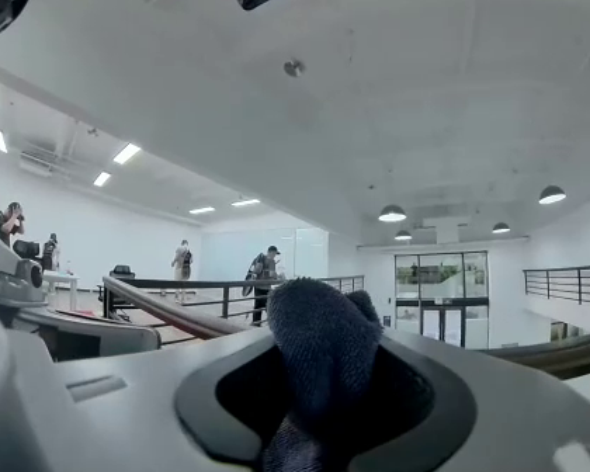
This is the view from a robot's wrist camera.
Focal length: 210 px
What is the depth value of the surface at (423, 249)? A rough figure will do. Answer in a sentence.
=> The camera sees the surface at (423, 249) at a depth of 21 feet.
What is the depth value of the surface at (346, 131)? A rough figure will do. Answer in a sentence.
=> The camera sees the surface at (346, 131) at a depth of 11 feet.
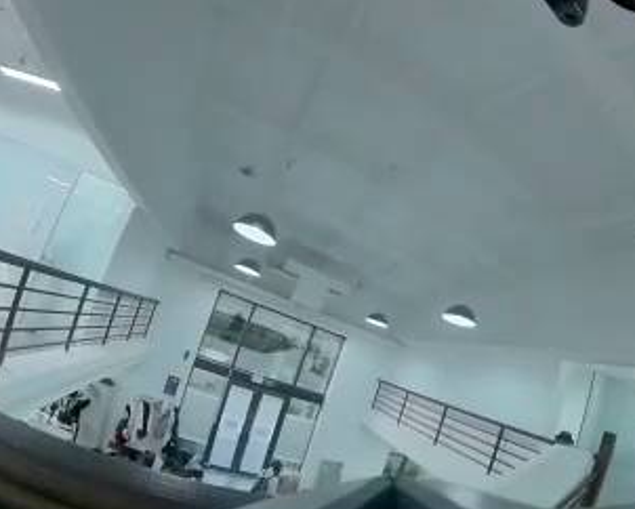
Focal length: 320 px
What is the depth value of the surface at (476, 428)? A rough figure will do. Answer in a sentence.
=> The camera sees the surface at (476, 428) at a depth of 13 feet.
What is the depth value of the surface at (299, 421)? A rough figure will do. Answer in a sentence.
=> The camera sees the surface at (299, 421) at a depth of 24 feet.
